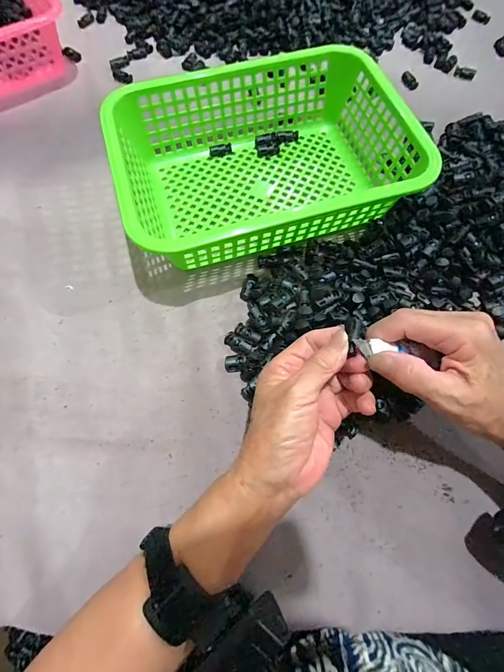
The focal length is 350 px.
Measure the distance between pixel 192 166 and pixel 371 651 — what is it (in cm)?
51.2

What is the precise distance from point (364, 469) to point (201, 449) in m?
0.140

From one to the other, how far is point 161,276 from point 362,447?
25.8cm

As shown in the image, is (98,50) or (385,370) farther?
(98,50)

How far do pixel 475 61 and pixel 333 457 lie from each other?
0.620 metres

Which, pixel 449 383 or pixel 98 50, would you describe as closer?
pixel 449 383

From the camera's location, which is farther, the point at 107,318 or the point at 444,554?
the point at 107,318

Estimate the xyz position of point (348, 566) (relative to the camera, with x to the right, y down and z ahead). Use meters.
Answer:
(0.075, 0.178, 0.271)

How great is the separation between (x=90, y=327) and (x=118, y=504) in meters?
0.167

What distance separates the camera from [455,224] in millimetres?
345

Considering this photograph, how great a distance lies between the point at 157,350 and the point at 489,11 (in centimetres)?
76.7

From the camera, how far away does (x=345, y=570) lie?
270 mm

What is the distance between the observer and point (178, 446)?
0.305 m

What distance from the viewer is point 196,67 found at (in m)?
0.507

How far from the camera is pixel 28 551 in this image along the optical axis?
27.2 centimetres

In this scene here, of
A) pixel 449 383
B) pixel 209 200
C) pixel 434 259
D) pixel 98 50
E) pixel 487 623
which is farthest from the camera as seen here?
pixel 98 50

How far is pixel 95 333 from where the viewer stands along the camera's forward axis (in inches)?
13.69

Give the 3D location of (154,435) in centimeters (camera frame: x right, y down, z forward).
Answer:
(-8.6, 8.8, 30.9)

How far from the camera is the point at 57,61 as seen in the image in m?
0.483

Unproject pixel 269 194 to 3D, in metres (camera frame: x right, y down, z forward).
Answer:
(0.021, -0.165, 0.408)

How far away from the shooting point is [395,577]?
269mm

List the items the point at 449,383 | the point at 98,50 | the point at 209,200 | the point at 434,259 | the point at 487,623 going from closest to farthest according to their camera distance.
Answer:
the point at 449,383 < the point at 487,623 < the point at 434,259 < the point at 209,200 < the point at 98,50

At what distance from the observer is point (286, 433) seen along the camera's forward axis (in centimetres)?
22.1
